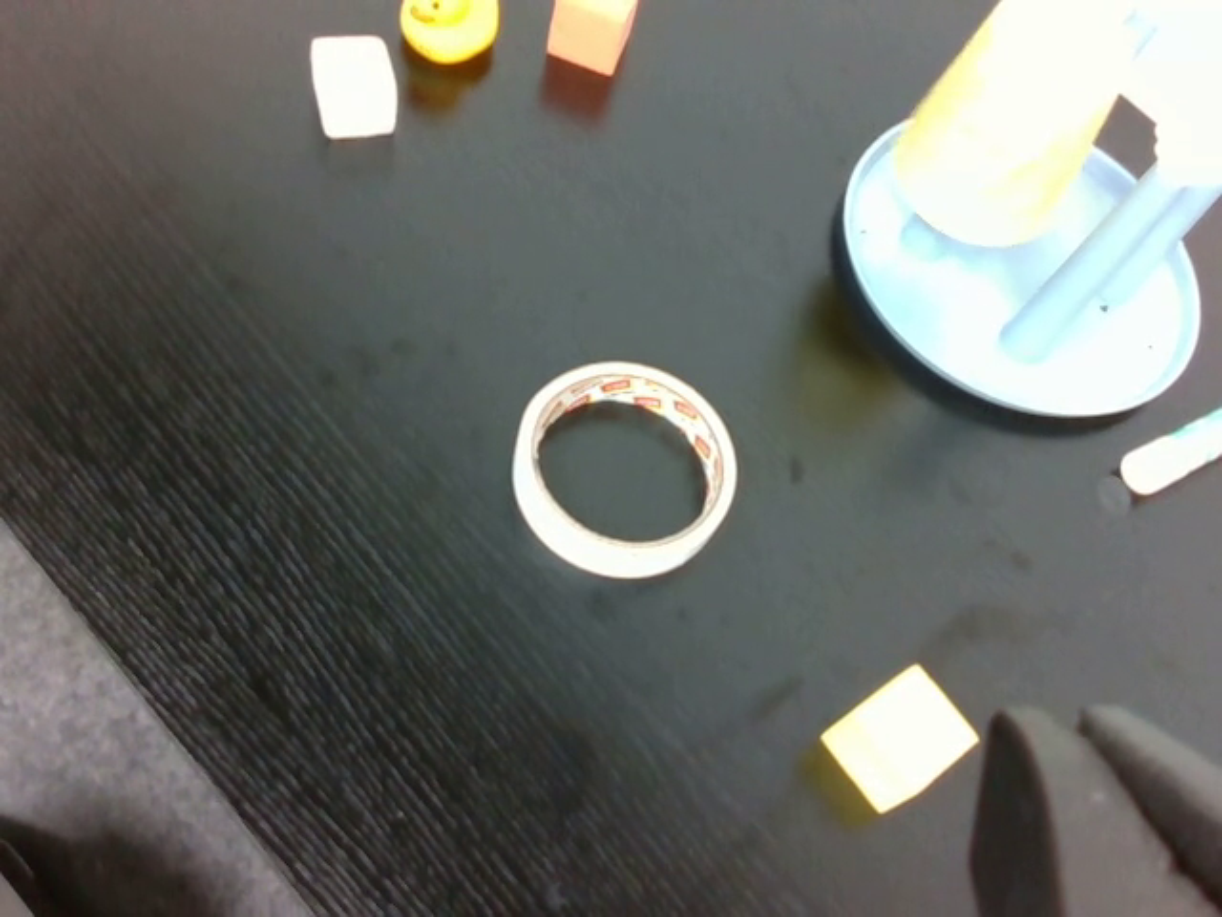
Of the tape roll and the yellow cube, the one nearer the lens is the yellow cube.
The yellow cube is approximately 5 centimetres in width.
